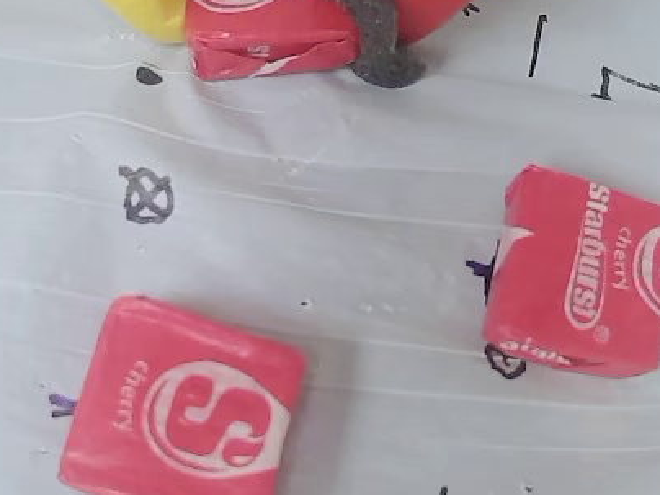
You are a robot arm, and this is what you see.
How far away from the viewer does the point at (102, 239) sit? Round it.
It's 12 centimetres away.
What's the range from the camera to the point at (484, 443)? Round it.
Roughly 15 centimetres.
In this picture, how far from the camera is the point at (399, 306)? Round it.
Its depth is about 14 centimetres.
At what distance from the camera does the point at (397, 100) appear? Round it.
The camera is 14 centimetres from the point at (397, 100).
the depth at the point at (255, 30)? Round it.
The camera is 11 centimetres from the point at (255, 30).
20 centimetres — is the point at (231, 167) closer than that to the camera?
yes
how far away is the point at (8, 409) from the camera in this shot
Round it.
Depth: 12 centimetres.
